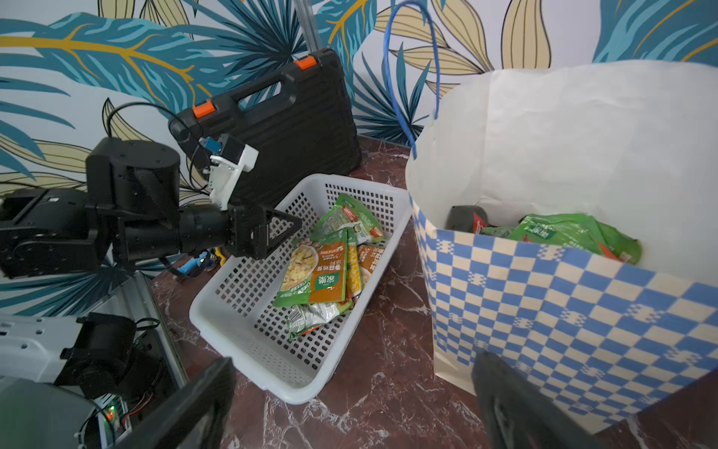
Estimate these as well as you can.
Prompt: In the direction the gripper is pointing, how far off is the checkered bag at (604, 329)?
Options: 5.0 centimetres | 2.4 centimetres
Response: 5.0 centimetres

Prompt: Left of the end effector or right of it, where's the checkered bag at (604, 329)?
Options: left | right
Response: right

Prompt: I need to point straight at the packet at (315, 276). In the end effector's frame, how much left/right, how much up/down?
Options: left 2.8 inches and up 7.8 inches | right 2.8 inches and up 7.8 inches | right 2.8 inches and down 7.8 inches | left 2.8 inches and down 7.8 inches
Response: left 2.8 inches and down 7.8 inches

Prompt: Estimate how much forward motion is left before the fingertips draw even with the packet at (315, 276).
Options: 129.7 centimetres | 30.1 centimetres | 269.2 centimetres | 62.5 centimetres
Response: 30.1 centimetres

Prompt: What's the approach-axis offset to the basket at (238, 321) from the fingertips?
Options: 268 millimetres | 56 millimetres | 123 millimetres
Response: 268 millimetres

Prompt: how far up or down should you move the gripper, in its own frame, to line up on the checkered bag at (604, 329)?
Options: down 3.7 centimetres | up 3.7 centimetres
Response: down 3.7 centimetres

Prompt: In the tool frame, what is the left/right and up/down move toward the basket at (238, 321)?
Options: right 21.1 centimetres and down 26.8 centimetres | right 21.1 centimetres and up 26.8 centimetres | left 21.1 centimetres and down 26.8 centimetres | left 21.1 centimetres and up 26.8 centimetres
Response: left 21.1 centimetres and down 26.8 centimetres

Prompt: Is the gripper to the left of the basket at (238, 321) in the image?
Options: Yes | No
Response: No

